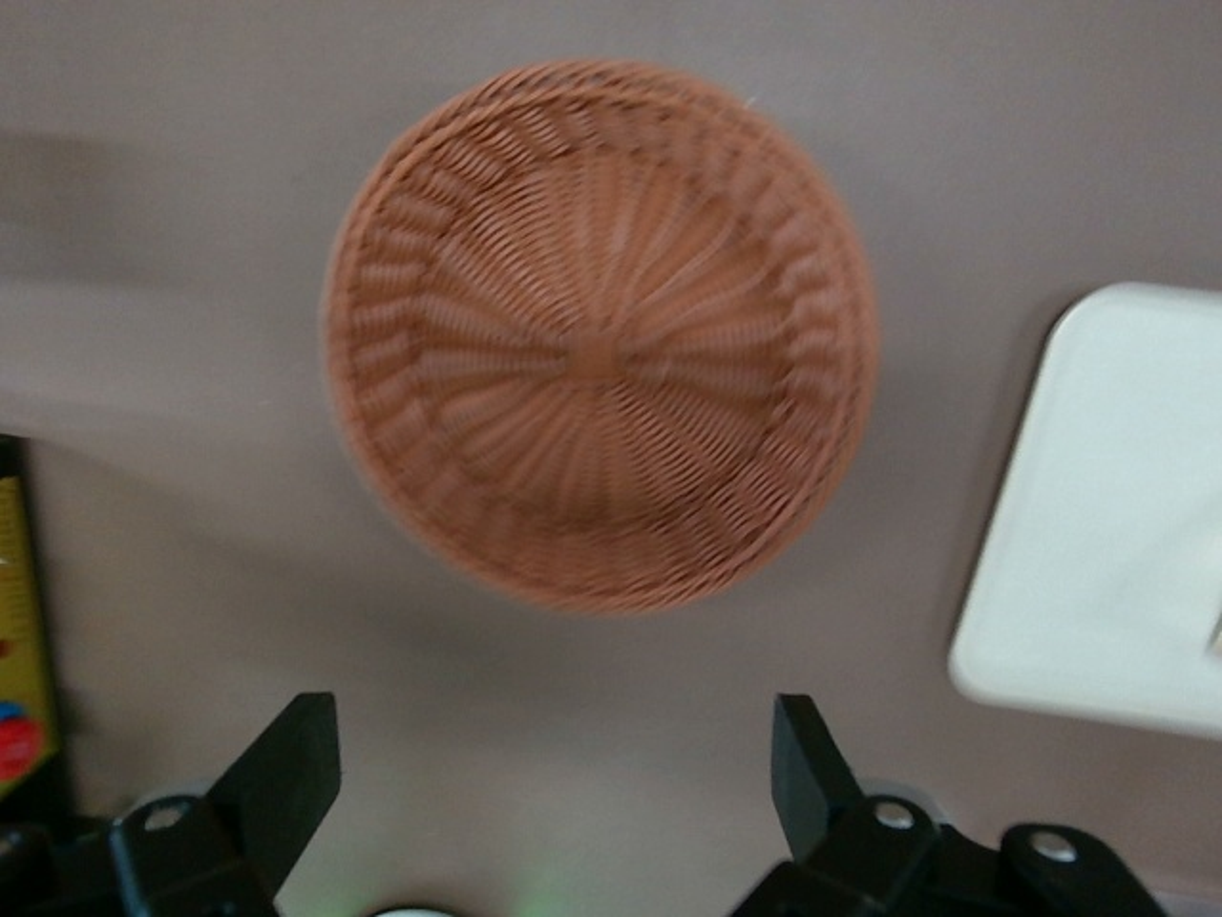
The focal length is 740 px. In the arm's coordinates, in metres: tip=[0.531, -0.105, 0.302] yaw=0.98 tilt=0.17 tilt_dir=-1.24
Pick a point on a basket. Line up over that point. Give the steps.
Basket: pixel (600, 329)
Spot straight below the gripper: (643, 411)
Offset right in the picture ≈ -0.024 m
Offset up in the picture ≈ 0.049 m
Picture right, in the arm's axes = (cos(yaw), sin(yaw)) = (cos(0.98), sin(0.98)) = (0.557, 0.830)
Picture up, in the arm's axes = (-sin(yaw), cos(yaw)) = (-0.830, 0.557)
Move = offset right * picture right + offset up * picture up = -0.024 * (0.557, 0.830) + 0.049 * (-0.830, 0.557) = (-0.054, 0.007) m
New position = tip + move = (0.531, -0.105) + (-0.054, 0.007) = (0.477, -0.098) m
Length of the move = sqrt((-0.054)^2 + 0.007^2) = 0.054 m
Lined up already (within 0.02 m)? 0.054 >= 0.02, so no
